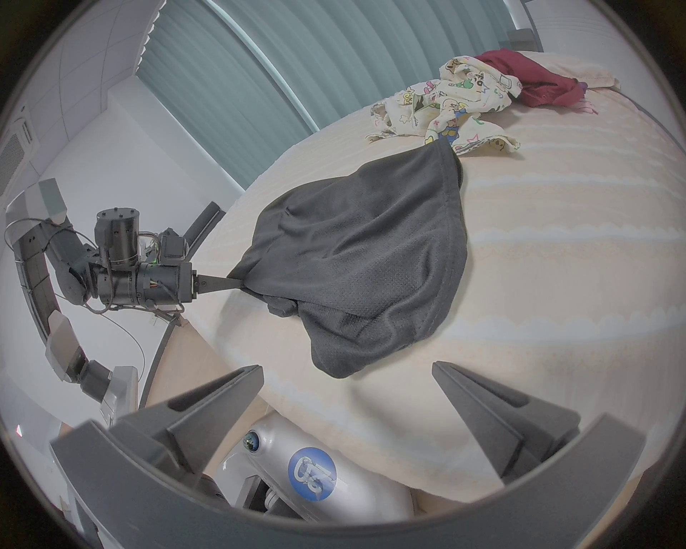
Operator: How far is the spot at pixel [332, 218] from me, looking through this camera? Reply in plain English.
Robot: Depth: 20.4 cm.
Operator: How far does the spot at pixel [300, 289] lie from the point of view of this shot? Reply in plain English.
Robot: 16.1 cm.
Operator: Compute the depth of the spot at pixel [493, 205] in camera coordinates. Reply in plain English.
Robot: Approximately 13.3 cm.
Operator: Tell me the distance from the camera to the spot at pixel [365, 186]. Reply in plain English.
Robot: The camera is 19.0 cm from the spot at pixel [365, 186].
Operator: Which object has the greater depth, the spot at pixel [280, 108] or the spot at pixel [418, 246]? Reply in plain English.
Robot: The spot at pixel [280, 108].
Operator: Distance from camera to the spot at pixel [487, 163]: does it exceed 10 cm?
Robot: Yes
